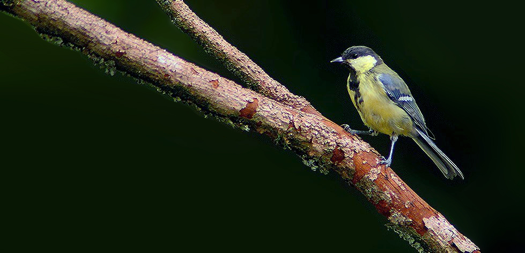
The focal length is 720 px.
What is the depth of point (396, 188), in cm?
45.0
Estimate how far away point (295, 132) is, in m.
0.439
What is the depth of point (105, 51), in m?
0.419
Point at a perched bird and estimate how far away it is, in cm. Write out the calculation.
Location: (388, 105)
Endpoints: (343, 52), (450, 178)
Size in the image = √((450 − 343)² + (178 − 52)²) = 165 px
True size ≈ 12.2 cm
Depth = focal length × true size ÷ size in the image = 720 × 12.2 ÷ 165 = 53.2 cm
